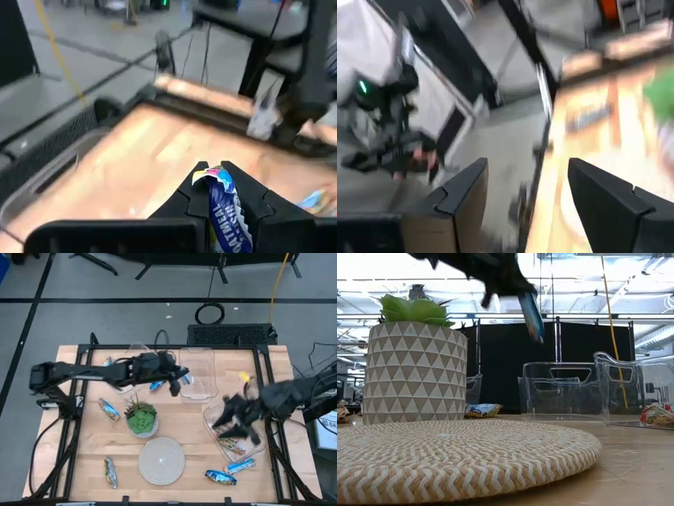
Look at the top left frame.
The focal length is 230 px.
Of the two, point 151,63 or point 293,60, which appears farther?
point 151,63

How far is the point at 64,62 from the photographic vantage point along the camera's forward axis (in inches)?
104.38

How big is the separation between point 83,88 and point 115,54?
849 mm

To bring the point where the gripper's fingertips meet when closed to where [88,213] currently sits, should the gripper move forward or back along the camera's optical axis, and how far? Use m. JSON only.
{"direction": "forward", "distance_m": 0.256}

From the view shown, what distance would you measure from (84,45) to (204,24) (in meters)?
2.462

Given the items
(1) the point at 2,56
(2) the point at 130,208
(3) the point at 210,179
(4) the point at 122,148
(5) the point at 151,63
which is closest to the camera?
(3) the point at 210,179

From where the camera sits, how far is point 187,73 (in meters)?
2.521

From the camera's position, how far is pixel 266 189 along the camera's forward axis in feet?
0.235

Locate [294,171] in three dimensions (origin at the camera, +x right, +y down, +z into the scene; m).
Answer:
(0.263, 0.095, 0.448)

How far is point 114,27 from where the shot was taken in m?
3.673

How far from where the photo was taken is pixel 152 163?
0.450 metres

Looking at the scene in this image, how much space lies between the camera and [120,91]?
7.421 ft

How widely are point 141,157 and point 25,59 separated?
223.3cm

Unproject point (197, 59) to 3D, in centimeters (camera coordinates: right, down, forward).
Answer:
(36.5, -84.8, 286.2)

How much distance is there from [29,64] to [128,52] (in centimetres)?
112.1

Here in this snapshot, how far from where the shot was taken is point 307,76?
42.3 centimetres

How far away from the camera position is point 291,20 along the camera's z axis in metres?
0.838

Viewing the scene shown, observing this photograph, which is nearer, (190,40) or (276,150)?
(276,150)

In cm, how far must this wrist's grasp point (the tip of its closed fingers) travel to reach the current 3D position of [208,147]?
39.3

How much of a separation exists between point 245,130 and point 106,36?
10.878ft

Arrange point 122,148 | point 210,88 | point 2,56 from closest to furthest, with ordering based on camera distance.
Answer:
point 122,148 → point 210,88 → point 2,56

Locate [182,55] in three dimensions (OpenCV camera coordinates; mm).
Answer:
(186, -881, 2844)

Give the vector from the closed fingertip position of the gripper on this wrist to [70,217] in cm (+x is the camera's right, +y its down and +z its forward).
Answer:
(-16.9, 11.8, 25.0)

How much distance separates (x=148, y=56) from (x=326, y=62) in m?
2.679

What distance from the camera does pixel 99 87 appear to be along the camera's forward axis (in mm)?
2280

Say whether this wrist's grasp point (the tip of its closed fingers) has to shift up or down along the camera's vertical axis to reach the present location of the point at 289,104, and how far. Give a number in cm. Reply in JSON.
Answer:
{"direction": "up", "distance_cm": 6.6}
